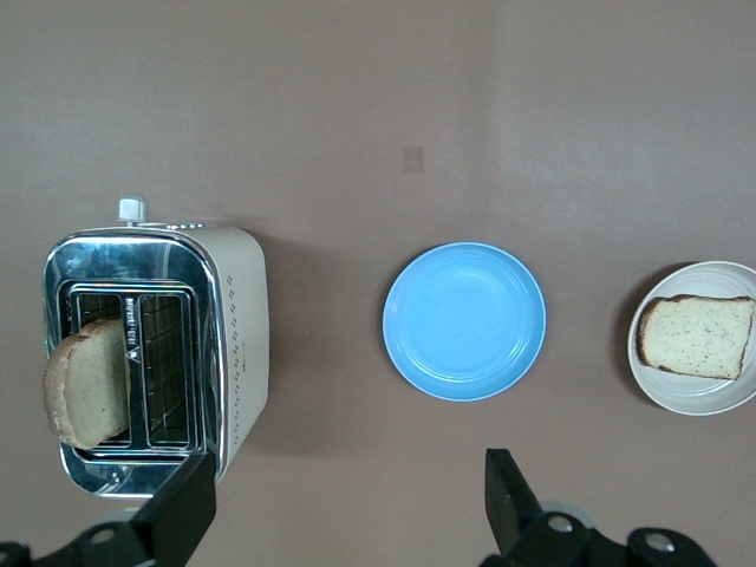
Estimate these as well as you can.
Would packing the toaster away shrink the tally of items left of the gripper in the camera's view? Answer in JSON.
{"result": "yes"}
Swiping the toaster away from the gripper: right or left, from the camera's view? Answer in JSON.
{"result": "left"}
